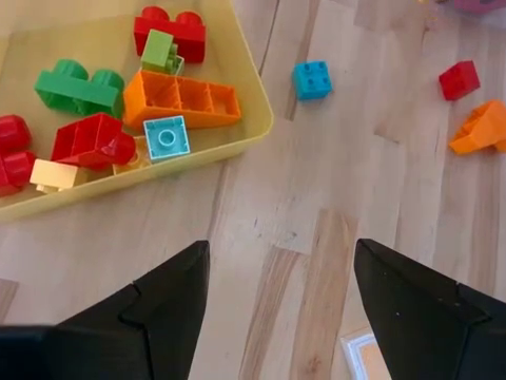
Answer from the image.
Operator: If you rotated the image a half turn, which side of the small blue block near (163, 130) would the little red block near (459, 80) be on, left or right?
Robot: left
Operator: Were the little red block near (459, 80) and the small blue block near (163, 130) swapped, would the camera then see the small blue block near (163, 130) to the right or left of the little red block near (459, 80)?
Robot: right
